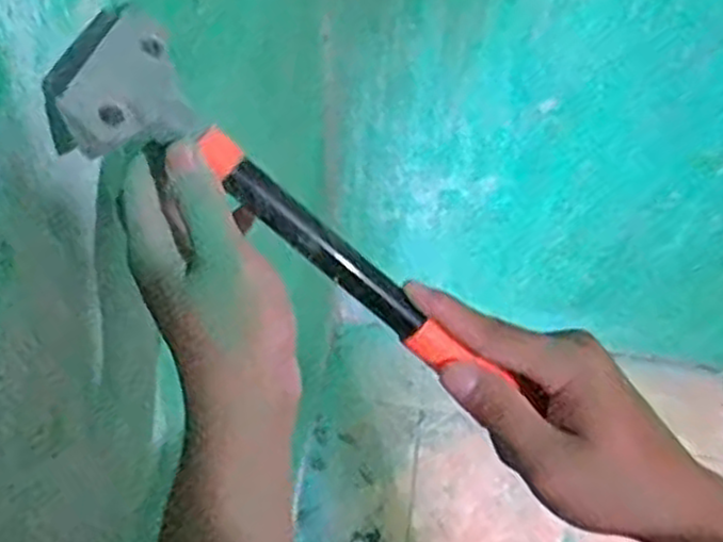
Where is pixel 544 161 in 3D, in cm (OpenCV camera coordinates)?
(26.8, -16.7, 117.8)

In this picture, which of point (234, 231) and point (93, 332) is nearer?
point (234, 231)

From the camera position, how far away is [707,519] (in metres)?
0.373

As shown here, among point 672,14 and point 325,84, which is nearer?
point 672,14

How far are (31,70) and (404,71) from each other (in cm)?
79.2

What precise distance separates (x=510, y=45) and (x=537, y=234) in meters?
0.442

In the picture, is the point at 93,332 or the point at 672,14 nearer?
the point at 93,332

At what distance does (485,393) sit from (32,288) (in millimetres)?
215

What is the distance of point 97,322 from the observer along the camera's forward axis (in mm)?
404

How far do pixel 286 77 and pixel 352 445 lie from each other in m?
0.816

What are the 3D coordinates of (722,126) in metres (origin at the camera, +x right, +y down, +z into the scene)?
(0.483, -0.200, 1.091)

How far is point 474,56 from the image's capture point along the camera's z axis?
1.030 metres

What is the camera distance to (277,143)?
111.9 cm

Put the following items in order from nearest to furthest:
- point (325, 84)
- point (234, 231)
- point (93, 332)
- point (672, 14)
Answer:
point (234, 231) < point (93, 332) < point (672, 14) < point (325, 84)

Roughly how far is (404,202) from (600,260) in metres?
0.366

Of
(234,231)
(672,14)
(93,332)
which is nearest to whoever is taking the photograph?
(234,231)

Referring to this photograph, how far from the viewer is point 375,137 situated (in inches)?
46.24

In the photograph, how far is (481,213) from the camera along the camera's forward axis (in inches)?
51.69

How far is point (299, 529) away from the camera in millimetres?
1519

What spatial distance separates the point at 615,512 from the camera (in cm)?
37.0

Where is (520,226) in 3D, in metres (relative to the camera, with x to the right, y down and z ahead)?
(0.264, -0.080, 1.341)

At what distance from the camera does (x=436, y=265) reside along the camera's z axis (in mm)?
1448
